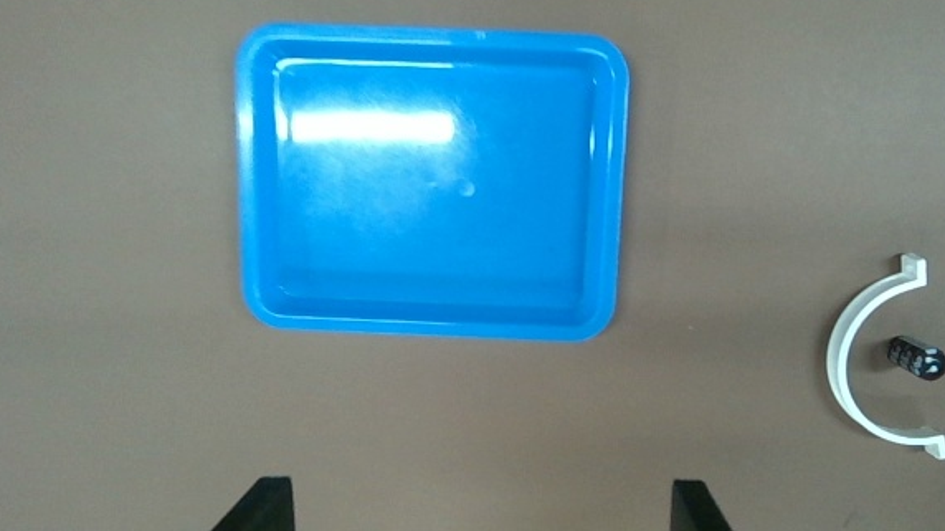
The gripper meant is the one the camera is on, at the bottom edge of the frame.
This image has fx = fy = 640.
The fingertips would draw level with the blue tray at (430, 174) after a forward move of 16.8 inches.
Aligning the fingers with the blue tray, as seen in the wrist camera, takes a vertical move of 4.5 inches up.
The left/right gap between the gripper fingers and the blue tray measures 2.9 inches left.
